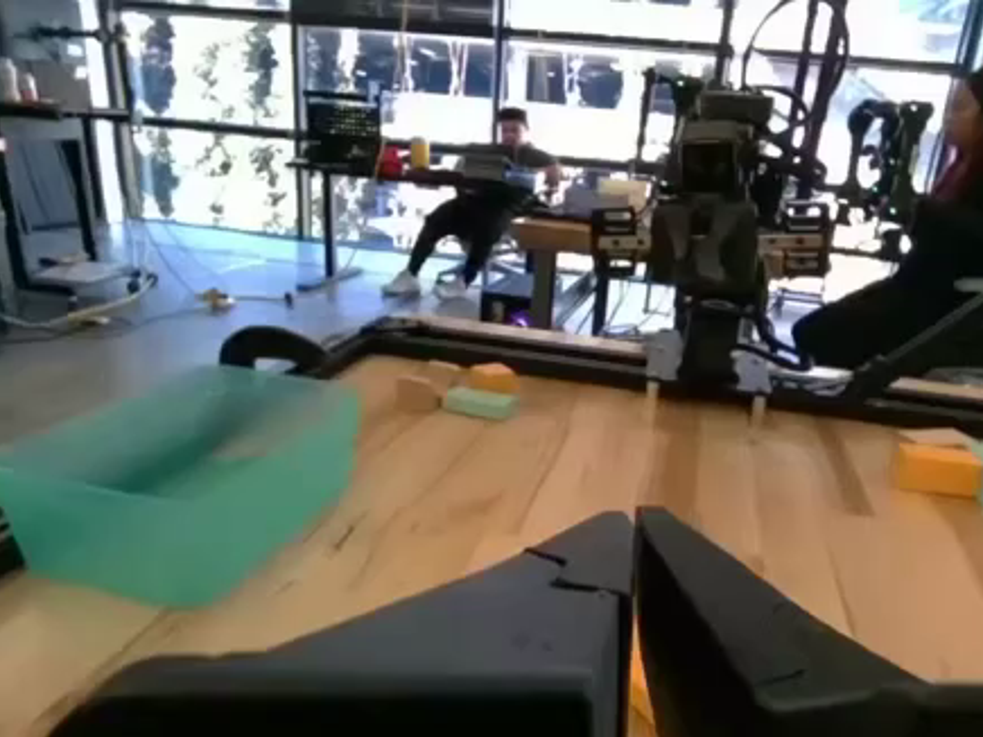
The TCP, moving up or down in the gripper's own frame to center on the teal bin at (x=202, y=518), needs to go 11.2 centimetres down.
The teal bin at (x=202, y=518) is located 30.5 centimetres from the end effector's fingertips.
